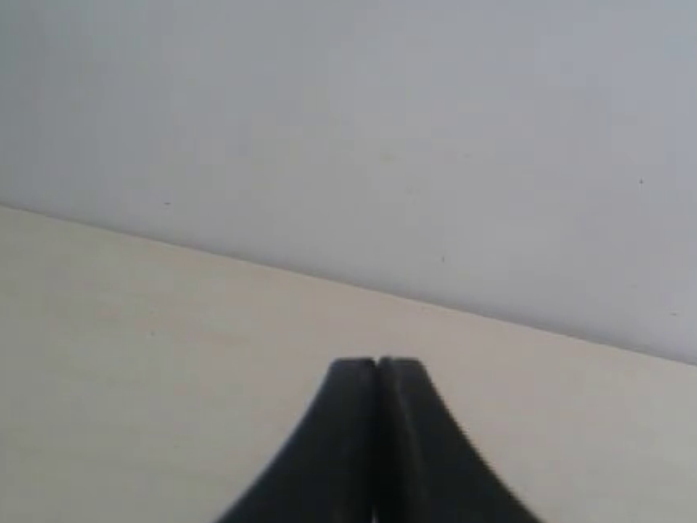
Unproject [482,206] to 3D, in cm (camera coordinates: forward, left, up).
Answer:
(71.0, -12.1, 4.9)

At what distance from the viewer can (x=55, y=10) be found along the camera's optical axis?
2.002 feet

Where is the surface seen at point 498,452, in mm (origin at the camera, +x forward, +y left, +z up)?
(556, -104, -132)

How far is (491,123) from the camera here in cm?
67.1

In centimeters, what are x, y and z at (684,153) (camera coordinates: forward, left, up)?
(69.3, -29.9, 9.6)

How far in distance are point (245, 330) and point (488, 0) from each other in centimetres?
32.3

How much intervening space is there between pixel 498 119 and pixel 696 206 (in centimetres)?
21.0

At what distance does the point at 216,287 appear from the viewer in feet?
2.152

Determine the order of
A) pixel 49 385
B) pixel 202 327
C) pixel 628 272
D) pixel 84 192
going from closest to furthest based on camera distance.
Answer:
pixel 49 385
pixel 202 327
pixel 84 192
pixel 628 272

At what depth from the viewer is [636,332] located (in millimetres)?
785

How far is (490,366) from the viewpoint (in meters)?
0.665

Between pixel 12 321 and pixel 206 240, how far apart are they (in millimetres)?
207

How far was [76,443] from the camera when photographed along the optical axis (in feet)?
1.485

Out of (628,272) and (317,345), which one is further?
(628,272)

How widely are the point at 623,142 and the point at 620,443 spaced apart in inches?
10.08

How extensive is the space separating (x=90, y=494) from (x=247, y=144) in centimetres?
33.3

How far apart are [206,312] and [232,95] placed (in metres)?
0.179

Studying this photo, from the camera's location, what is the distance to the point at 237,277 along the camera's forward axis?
68.0 cm

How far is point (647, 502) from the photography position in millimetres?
551

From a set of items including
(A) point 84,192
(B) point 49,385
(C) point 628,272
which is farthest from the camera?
(C) point 628,272

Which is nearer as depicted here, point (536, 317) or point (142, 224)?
point (142, 224)

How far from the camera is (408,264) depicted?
73.6 cm

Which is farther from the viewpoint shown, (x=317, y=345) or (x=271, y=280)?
(x=271, y=280)
